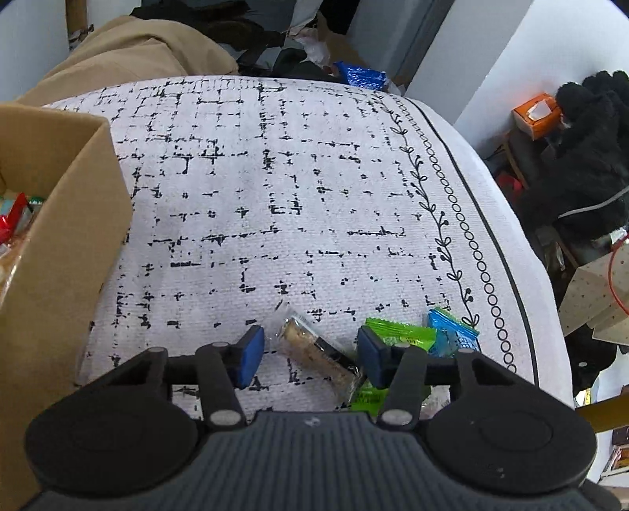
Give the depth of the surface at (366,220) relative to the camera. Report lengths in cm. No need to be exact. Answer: 22 centimeters
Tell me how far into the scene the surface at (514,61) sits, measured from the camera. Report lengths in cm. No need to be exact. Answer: 44 centimeters
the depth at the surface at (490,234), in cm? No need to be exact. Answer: 25 centimeters
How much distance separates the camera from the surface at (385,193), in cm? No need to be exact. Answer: 24 centimeters
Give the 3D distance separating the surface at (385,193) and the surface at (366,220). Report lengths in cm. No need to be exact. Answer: 4 centimeters
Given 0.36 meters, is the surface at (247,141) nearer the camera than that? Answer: Yes
